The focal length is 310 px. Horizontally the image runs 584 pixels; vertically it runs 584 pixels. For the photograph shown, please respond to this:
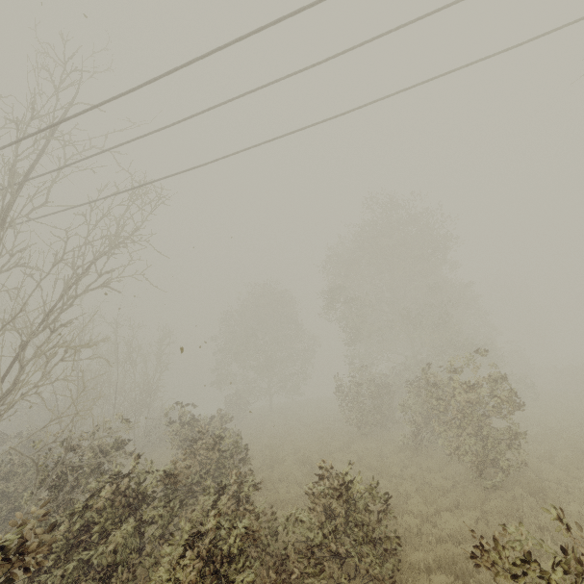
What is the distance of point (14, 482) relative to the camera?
10.8 metres

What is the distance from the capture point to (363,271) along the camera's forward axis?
27.5 m

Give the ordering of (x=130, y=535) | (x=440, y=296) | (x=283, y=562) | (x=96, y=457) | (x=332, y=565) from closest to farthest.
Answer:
(x=332, y=565), (x=130, y=535), (x=283, y=562), (x=96, y=457), (x=440, y=296)

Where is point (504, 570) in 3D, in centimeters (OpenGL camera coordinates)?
(240, -313, -347)

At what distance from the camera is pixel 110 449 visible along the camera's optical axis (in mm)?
9592

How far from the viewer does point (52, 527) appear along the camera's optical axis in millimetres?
4378

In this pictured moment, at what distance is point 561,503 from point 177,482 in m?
9.91

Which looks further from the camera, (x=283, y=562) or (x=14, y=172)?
(x=14, y=172)

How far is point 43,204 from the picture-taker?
400 inches

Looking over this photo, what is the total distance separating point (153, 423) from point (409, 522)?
778 inches

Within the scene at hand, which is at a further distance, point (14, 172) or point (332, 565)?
point (14, 172)

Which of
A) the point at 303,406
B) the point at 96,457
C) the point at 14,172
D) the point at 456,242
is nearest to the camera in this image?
the point at 96,457

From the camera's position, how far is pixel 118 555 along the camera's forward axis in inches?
212

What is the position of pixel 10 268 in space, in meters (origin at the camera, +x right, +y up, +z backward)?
(-8.54, 0.70, -9.40)

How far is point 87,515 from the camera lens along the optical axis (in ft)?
20.3

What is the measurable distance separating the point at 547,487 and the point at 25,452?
2464 cm

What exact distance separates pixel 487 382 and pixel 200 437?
9.42 meters

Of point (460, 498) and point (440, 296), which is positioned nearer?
point (460, 498)

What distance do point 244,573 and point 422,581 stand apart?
352cm

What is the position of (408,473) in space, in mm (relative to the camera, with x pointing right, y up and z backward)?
(4419, -6894, -11678)

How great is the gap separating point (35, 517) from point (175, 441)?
565 cm

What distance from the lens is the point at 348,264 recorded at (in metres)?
26.5
